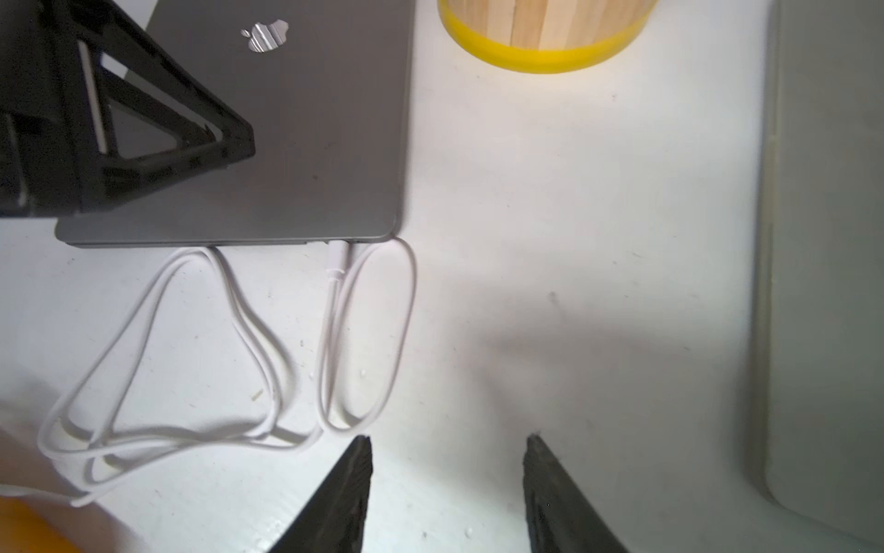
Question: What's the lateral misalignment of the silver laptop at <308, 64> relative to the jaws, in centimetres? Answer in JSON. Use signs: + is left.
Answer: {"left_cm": 9.6}

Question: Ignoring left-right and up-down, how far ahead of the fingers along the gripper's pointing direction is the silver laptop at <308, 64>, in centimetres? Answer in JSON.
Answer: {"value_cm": 19.3}

